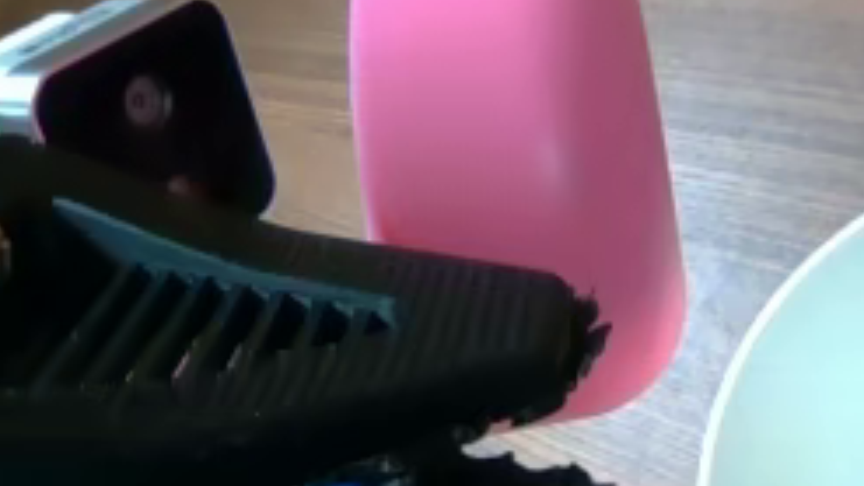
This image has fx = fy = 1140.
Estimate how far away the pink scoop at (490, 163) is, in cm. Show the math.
Actual span ~ 3.6 cm
Opposite edges: (360, 182), (662, 139)
Span in pixels = sqrt((662 - 360)**2 + (182 - 139)**2) = 305 px
Depth = focal length * actual span / span in pixels = 1140 * 3.6 / 305 = 13.5 cm
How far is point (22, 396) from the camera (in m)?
0.098
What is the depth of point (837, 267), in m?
0.284
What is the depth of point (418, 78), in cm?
12.9
